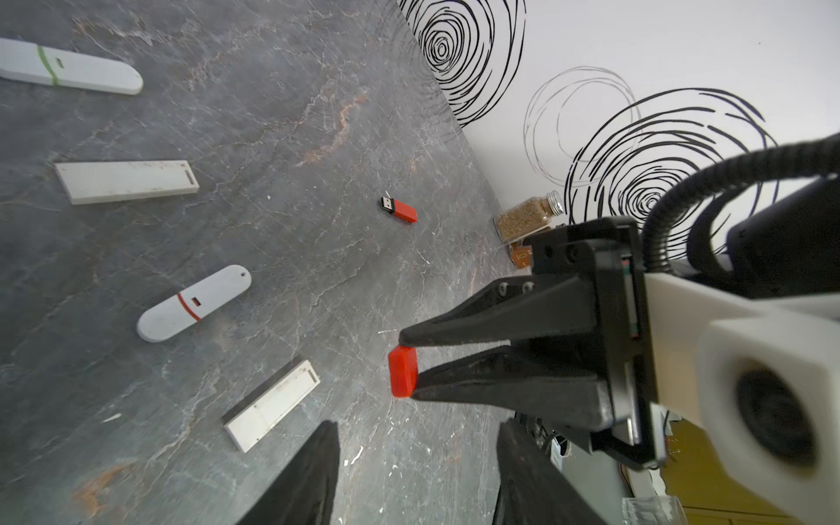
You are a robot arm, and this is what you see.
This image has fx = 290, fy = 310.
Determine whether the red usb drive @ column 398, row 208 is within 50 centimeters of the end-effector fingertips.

yes

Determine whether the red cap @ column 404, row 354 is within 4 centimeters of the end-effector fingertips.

yes

